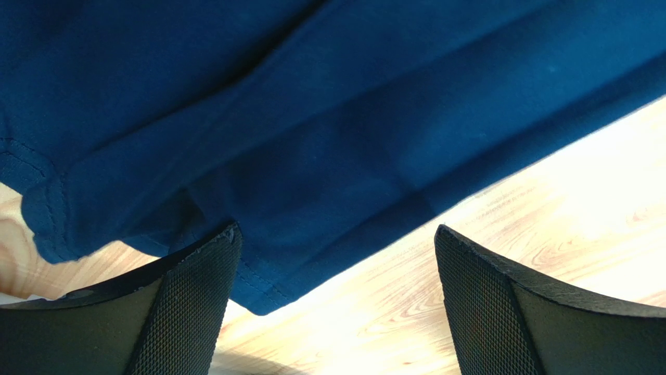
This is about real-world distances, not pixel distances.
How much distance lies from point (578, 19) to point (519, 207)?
0.289 ft

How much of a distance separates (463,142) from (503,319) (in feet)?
0.22

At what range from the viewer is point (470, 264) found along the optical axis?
0.11 m

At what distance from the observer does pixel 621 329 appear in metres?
0.05

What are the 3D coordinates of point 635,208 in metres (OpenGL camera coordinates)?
(0.156, -0.009, -0.175)

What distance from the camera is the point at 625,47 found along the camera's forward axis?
11.0cm

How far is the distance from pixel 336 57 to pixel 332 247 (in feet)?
0.30

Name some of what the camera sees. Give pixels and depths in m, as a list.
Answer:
- navy t-shirt (312,117): 0.117 m

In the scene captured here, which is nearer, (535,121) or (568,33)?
(568,33)

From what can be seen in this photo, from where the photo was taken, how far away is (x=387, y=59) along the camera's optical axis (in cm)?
10.6

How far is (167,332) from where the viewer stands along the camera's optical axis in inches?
3.41

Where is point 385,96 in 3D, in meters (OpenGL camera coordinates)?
(0.016, 0.033, -0.116)

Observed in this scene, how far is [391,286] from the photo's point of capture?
0.667 feet

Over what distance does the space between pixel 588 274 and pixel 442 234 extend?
15.0 centimetres

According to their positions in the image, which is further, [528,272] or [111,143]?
[111,143]

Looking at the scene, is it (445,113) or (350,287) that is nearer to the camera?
(445,113)

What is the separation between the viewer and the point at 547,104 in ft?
0.40

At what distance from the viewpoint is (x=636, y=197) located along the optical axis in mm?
169
